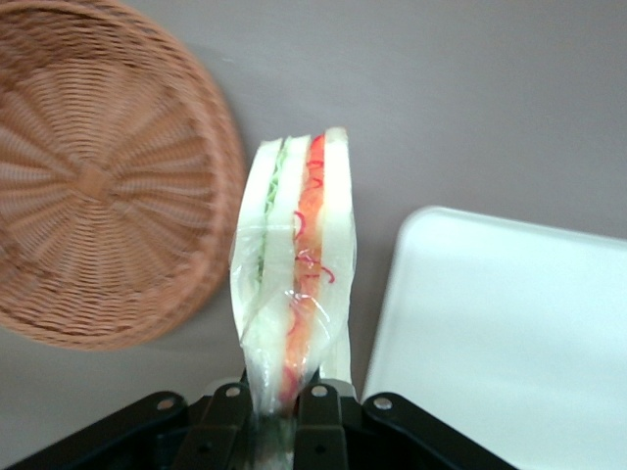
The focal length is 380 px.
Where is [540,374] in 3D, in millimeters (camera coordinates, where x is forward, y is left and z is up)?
(384, -228, -137)

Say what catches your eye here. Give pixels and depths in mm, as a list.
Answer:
- wrapped sandwich [297,264]: 137 mm

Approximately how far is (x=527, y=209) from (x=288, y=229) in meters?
0.302

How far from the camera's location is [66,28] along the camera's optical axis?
0.996 ft

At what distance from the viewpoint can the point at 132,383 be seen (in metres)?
0.402

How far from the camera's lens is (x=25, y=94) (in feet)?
1.112

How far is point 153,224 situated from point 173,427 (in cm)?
28.3

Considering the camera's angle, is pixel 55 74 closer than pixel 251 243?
No

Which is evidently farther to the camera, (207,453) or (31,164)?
(31,164)

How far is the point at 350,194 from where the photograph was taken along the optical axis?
0.493 ft

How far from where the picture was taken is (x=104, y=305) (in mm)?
363

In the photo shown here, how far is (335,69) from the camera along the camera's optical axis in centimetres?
34.0

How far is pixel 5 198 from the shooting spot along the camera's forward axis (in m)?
0.358

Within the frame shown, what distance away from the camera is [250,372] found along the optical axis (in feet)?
0.419

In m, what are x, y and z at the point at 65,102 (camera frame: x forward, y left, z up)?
(0.338, 0.225, 0.124)

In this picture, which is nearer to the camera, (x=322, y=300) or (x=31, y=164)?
(x=322, y=300)

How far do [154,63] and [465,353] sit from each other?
0.390 m

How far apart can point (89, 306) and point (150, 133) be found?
17.5 cm
